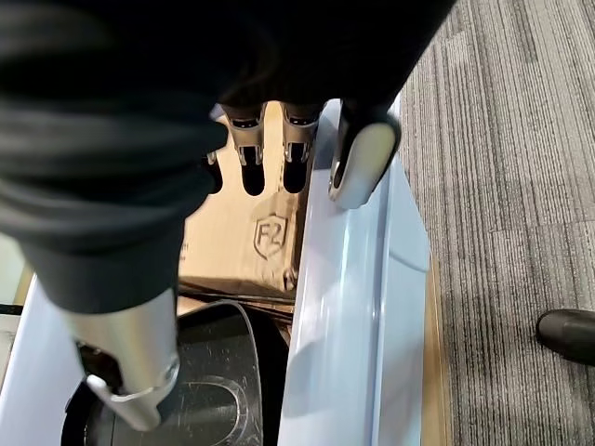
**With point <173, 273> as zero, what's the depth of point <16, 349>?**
Roughly 16.8 centimetres.

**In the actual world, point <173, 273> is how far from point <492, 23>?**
Roughly 91.6 centimetres.

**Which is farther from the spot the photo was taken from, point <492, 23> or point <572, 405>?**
Point <492, 23>.

